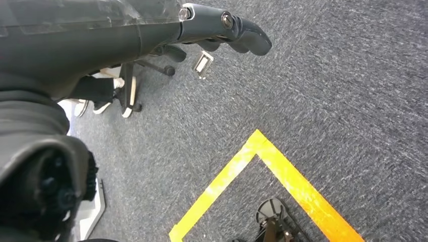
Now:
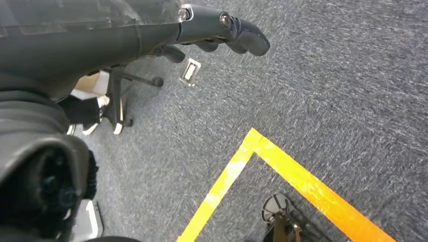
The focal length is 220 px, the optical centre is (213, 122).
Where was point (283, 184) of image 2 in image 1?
[281, 189]
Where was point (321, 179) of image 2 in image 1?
[319, 190]
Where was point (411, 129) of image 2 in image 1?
[419, 153]
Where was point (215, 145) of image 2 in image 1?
[219, 141]
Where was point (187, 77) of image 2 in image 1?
[199, 70]
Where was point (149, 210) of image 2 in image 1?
[149, 196]
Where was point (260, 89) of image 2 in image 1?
[270, 92]
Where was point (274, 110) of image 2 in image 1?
[281, 115]
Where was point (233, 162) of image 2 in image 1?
[235, 160]
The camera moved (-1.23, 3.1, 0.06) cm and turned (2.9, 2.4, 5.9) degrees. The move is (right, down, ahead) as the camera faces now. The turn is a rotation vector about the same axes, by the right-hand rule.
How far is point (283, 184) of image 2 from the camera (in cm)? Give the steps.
In image 1: (281, 189)
Lens distortion: small
With the camera's turn undone = (281, 189) rotated by (-2.9, -2.4, -5.9) degrees = (279, 193)
Parallax in y = 193 - 184 = 9 px, too small to triangulate
Depth by eye ≈ 67.0 cm
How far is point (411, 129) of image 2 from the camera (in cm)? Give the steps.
In image 1: (419, 153)
Lens distortion: small
With the camera's turn undone = (419, 153) rotated by (-2.9, -2.4, -5.9) degrees = (406, 143)
Parallax in y = 143 - 129 = 14 px
Pixels from centre = 143 - 122 = 21 px
Depth = (focal length * move down - pixels from centre * move ahead) / parallax = (220 * 3.1 - 21 * 0.06) / 14 = (682 - 1.26) / 14 = 680.74 / 14 = 48.6 cm
